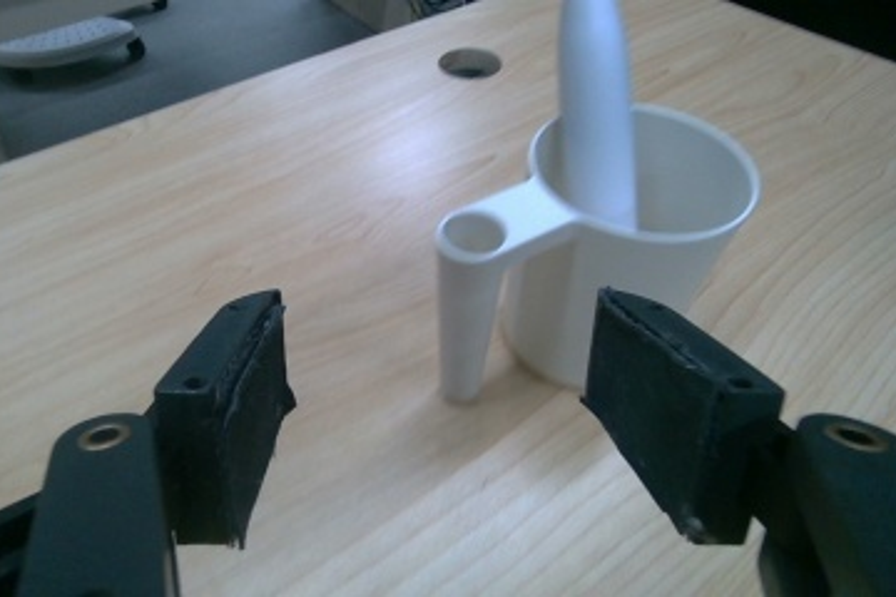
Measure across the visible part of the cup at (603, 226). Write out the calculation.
True size ~ 14.0 cm
Endpoints: (441, 377), (712, 127)
Size in the image = sqrt((712 - 441)**2 + (377 - 127)**2) = 369 px
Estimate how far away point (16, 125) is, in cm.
142.0
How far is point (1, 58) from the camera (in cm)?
148.3
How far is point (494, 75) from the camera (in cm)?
41.1
